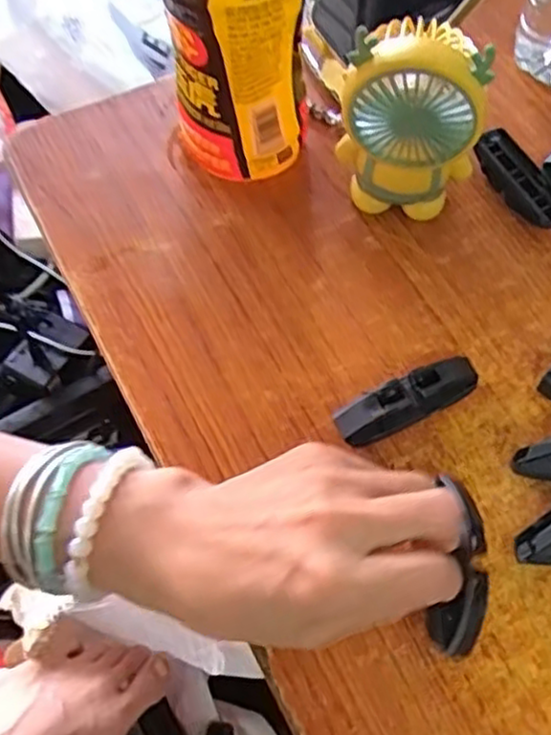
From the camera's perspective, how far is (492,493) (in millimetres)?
322

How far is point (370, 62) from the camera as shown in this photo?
0.31 metres

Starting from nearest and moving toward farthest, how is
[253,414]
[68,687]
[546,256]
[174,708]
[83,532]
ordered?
[83,532] < [253,414] < [546,256] < [68,687] < [174,708]

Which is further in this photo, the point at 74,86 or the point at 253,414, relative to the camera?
the point at 74,86

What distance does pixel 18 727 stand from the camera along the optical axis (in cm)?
44.7

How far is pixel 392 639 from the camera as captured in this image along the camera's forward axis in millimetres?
297

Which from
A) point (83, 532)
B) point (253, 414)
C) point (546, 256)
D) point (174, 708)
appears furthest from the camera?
point (174, 708)

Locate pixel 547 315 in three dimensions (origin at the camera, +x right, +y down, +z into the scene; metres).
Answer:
(0.145, -0.028, 0.365)

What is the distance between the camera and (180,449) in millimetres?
339

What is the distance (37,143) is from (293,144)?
146 millimetres

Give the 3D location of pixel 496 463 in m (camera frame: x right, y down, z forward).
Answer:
(0.105, 0.046, 0.329)

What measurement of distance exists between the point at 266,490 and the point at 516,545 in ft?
0.40

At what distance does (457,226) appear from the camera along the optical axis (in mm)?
393

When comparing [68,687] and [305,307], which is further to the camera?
[68,687]

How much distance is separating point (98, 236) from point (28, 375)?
32.0cm

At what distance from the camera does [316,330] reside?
0.36 metres

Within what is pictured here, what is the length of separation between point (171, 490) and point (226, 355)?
90mm

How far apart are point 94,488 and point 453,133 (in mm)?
225

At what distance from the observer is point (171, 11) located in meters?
0.34

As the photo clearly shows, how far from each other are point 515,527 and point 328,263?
0.17m

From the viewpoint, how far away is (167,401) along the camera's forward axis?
1.144ft

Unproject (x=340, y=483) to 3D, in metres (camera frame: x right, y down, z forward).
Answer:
(0.024, 0.043, 0.261)
